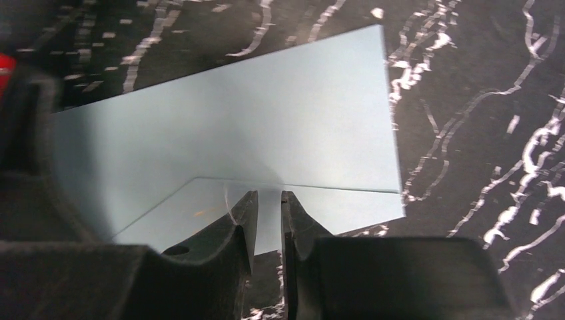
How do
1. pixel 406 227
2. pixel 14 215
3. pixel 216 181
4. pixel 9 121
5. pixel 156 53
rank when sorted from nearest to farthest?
pixel 9 121
pixel 14 215
pixel 156 53
pixel 216 181
pixel 406 227

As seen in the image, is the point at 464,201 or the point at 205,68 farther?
the point at 464,201

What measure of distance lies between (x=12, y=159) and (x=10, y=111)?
21 mm

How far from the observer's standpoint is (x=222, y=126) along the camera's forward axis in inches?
5.92

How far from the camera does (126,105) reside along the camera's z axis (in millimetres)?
143

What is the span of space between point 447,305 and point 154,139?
149 mm

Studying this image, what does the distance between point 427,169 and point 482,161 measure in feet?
0.111

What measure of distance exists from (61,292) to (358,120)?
145 mm

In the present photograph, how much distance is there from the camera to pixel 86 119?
144 mm

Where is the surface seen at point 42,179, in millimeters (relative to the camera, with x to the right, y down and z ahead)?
(-95, 6, 113)

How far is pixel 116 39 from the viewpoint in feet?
0.441

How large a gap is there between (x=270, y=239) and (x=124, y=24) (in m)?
0.135

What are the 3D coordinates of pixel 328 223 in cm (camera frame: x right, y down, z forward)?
(2.7, 3.6, 17.3)

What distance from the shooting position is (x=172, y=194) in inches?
6.32

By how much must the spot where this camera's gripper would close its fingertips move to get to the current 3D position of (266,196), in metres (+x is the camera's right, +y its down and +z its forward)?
(-0.001, 0.001, 0.015)

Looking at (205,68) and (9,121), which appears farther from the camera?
(205,68)

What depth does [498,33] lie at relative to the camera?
0.481 feet

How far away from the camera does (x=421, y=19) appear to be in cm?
14.1

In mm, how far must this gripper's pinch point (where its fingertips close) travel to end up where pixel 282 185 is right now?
17

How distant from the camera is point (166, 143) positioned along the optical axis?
0.151m

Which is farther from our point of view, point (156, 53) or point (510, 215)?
point (510, 215)

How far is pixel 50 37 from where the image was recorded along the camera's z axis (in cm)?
13.2

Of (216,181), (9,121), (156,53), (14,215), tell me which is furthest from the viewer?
(216,181)

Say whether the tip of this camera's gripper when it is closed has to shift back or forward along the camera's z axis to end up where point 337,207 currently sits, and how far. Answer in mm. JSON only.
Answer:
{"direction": "forward", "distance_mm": 21}

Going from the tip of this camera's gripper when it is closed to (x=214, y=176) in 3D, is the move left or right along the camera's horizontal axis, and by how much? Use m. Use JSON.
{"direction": "left", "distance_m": 0.030}

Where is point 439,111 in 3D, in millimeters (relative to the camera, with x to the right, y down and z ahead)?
(86, -28, 158)

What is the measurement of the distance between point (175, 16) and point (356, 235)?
0.153 m
